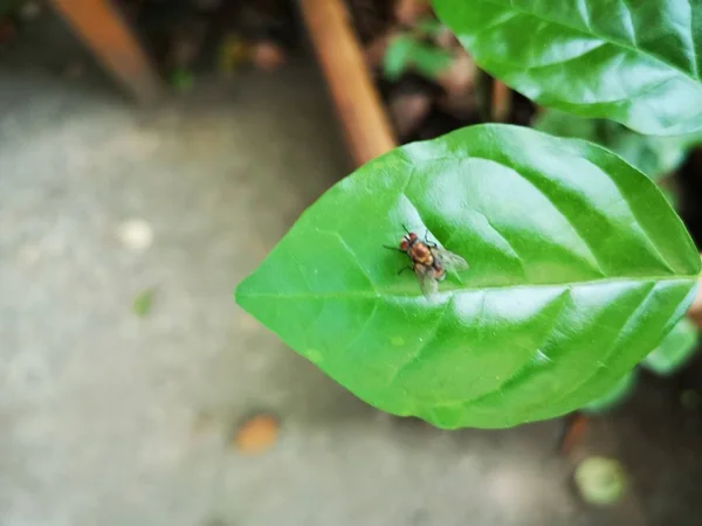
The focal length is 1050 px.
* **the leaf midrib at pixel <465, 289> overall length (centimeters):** 6.1
